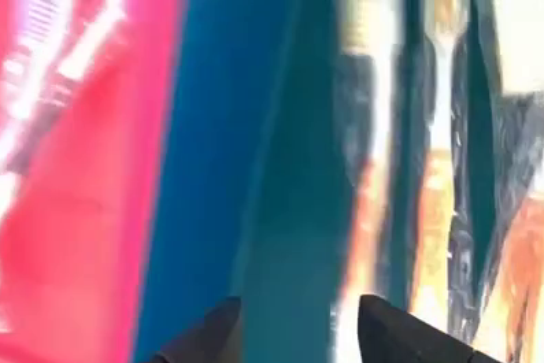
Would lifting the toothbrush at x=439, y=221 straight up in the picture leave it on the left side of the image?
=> no
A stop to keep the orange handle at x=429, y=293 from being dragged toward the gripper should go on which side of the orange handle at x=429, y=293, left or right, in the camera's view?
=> left
